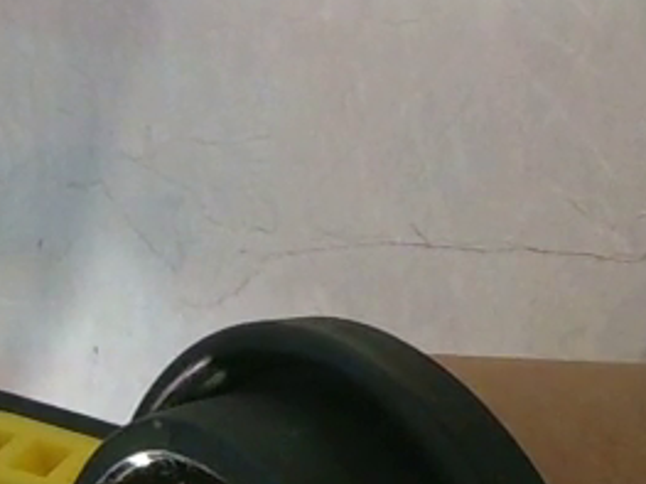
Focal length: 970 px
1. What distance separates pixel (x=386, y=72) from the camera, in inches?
9.4
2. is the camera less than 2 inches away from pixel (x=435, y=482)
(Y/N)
N.
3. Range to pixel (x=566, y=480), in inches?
4.3
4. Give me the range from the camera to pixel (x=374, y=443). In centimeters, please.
10.0
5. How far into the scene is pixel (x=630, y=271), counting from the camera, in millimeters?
182
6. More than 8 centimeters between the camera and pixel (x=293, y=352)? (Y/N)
Y.
